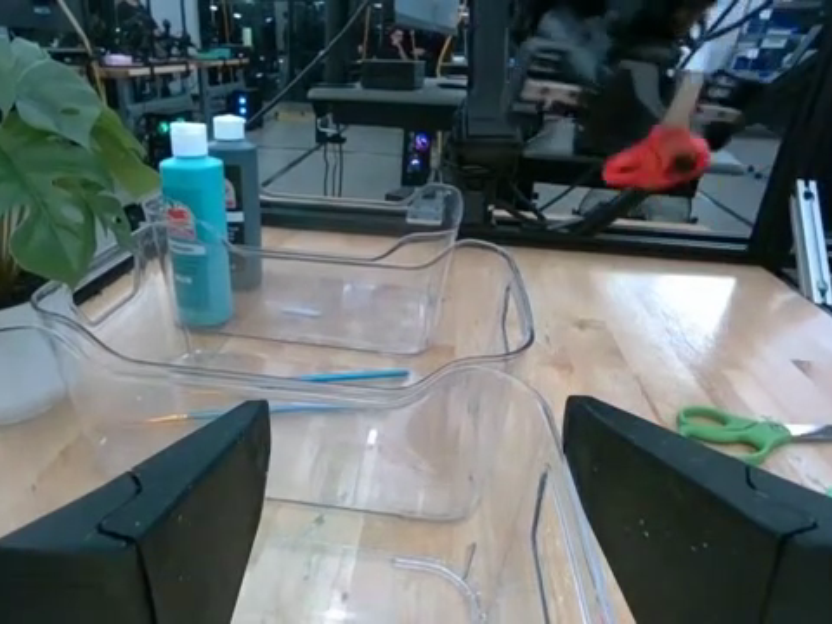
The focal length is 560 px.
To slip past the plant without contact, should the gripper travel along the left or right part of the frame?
right
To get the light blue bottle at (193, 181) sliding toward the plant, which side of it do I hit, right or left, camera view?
right
